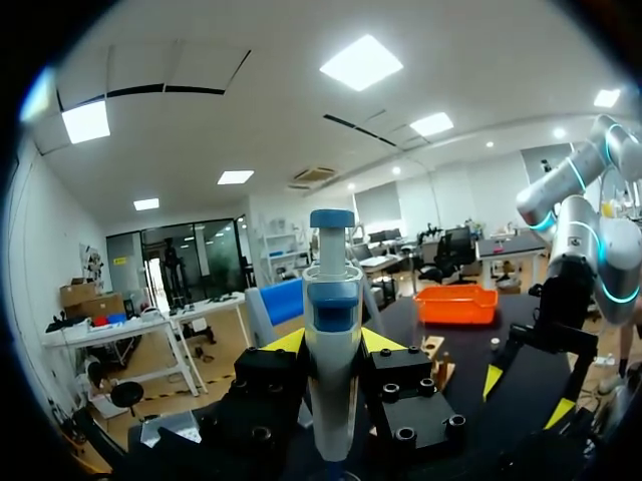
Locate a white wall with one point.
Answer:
(39, 241)

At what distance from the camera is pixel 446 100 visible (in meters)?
1.93

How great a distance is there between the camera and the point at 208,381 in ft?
4.99

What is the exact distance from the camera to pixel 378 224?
6.09m

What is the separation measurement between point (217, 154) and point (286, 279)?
2.95m

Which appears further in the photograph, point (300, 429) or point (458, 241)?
point (458, 241)

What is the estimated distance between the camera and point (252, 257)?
5.07 meters

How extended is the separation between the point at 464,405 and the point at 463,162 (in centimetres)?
545.5

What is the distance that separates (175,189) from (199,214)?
196.6cm

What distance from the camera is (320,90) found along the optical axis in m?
1.73

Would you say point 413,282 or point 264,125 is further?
point 413,282

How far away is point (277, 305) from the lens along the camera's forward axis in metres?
0.36

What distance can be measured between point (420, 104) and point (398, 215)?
3.70 m

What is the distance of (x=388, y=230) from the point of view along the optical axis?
5806mm

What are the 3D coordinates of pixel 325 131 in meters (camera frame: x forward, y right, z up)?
(2.651, -0.089, 1.672)

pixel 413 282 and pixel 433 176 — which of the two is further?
pixel 433 176

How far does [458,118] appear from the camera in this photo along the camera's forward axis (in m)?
2.37

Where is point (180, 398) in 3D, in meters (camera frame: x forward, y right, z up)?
(1.172, -1.341, -1.303)

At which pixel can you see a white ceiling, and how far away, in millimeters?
(251, 129), 2190 millimeters
